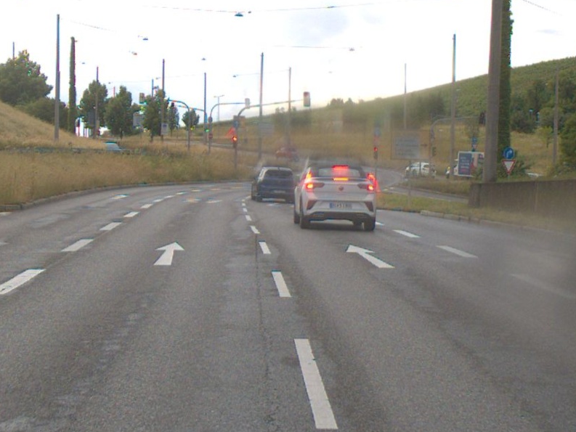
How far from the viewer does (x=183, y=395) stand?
24.3 ft

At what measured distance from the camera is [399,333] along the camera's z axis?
1027 centimetres

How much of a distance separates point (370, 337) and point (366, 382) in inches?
82.1

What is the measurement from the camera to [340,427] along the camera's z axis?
6623 millimetres

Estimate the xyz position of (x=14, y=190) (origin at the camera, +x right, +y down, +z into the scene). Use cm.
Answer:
(-799, -71, 3395)

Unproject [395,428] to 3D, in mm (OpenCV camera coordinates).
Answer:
(585, 1111, 6524)

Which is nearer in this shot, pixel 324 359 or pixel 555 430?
pixel 555 430

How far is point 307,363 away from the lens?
8677 millimetres

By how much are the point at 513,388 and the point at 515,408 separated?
1.98 ft

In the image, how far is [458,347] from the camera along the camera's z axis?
31.1 ft

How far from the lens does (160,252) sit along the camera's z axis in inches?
735

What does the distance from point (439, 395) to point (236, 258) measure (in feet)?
32.9

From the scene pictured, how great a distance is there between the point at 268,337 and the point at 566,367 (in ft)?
8.06

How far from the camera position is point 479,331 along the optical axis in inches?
407

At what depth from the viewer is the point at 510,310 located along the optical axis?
1178 centimetres

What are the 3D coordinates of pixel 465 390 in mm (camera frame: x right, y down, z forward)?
(1166, 1099, 7864)

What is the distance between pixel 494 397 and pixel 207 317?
3972 millimetres

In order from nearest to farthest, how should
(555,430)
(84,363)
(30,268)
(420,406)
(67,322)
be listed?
(555,430) → (420,406) → (84,363) → (67,322) → (30,268)

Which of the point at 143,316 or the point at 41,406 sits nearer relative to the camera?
the point at 41,406

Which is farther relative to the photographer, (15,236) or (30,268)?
(15,236)

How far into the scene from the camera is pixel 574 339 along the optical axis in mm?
10016

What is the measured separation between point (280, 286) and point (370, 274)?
189 centimetres

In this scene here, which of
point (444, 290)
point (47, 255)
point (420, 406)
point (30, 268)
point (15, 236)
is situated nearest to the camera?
point (420, 406)
